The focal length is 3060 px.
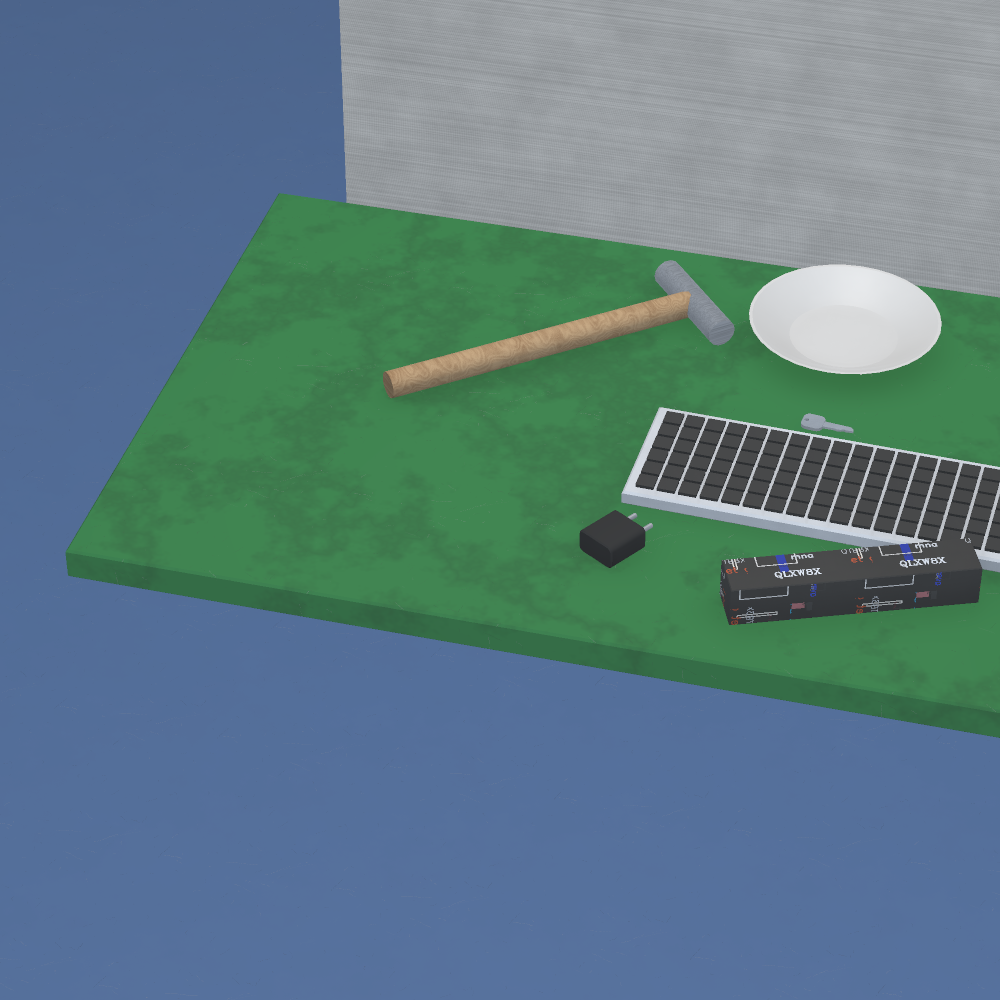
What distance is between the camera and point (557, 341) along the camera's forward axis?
280.8 cm

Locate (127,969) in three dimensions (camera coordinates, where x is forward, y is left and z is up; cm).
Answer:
(319.7, 38.9, -49.1)

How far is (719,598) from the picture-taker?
2550 millimetres

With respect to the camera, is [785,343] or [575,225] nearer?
[785,343]

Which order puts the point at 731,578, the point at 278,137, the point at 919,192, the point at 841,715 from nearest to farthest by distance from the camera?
the point at 731,578 → the point at 919,192 → the point at 841,715 → the point at 278,137

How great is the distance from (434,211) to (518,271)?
1.313ft

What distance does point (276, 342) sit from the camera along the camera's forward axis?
284.0 centimetres

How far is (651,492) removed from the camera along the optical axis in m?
2.64

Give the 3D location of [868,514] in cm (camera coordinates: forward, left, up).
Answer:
(261.4, -31.5, -1.2)

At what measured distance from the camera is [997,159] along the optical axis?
121.74 inches

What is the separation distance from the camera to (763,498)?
262.8cm

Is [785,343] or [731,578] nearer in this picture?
[731,578]

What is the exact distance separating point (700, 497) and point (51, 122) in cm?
214.5

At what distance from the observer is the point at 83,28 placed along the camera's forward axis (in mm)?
4747

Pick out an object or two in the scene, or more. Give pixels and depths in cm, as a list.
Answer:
- box (850, 581): 251.1 cm
- key (820, 423): 273.6 cm

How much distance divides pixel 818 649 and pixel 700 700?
1032 mm

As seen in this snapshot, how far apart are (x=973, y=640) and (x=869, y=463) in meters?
0.23

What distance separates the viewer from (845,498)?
103.48 inches
